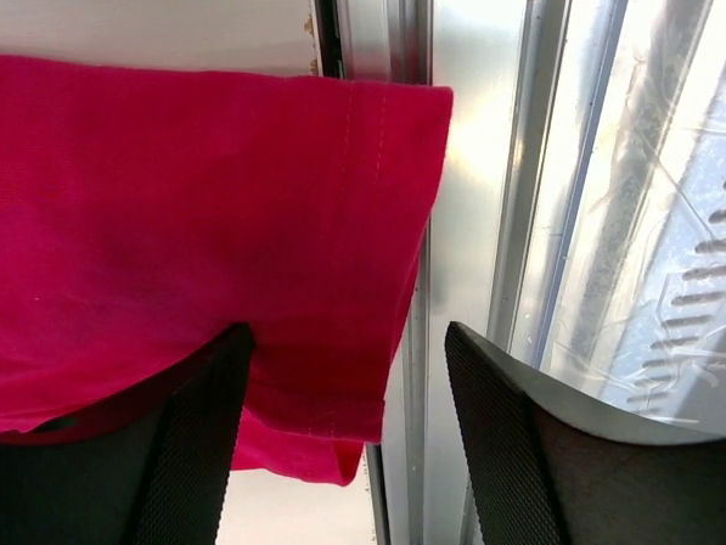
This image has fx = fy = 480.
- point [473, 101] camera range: 11.4 centimeters.
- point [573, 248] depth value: 14.3 centimeters.
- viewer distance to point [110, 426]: 6.9 centimeters.
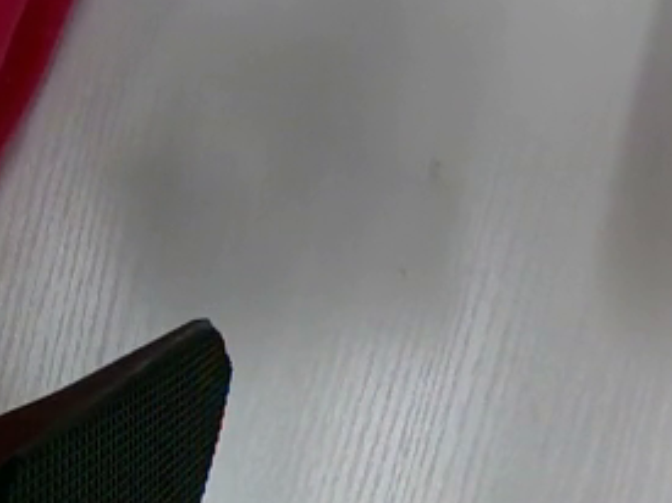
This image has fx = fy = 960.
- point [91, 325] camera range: 25.4 centimeters.
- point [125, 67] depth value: 24.8 centimeters.
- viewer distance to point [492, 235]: 26.1 centimeters.
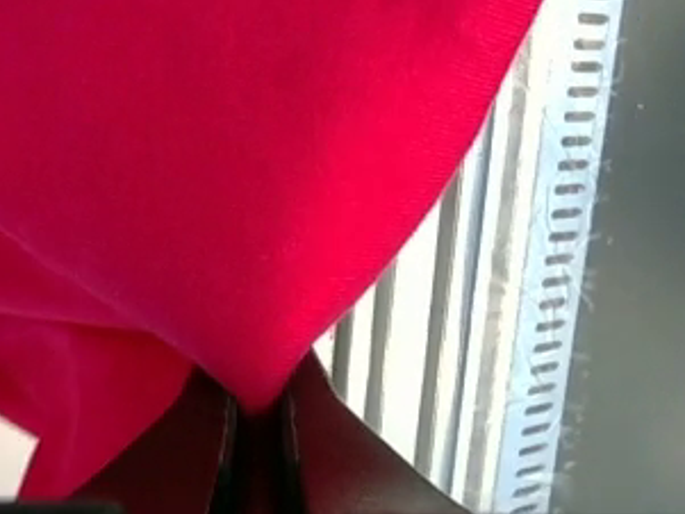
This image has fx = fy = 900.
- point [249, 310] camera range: 11.5 centimeters.
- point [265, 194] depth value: 11.5 centimeters.
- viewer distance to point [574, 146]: 41.2 centimeters.
